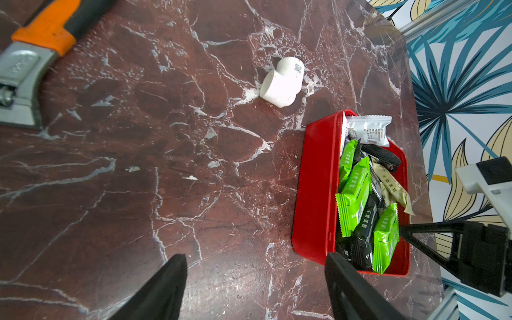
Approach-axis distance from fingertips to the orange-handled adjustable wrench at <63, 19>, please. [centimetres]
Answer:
10.2 centimetres
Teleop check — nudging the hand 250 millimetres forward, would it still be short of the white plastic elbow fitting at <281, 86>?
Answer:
no
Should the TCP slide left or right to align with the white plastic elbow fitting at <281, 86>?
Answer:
right
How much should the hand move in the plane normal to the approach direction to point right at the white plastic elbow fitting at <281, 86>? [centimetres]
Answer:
right: 3.2 centimetres and up: 6.4 centimetres
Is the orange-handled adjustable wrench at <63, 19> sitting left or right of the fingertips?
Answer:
left
